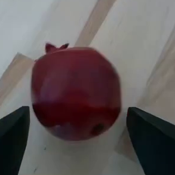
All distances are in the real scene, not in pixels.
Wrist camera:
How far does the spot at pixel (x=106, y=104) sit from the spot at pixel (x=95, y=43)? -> 5 cm.
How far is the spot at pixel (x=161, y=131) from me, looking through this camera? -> 8 cm.
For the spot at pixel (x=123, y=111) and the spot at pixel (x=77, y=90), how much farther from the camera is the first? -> 3 cm.
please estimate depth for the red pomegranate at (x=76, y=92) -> 9 cm.
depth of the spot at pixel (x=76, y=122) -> 9 cm.
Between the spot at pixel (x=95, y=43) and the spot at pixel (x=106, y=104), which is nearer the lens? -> The spot at pixel (x=106, y=104).
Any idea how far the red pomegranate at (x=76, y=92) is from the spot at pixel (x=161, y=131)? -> 4 cm.
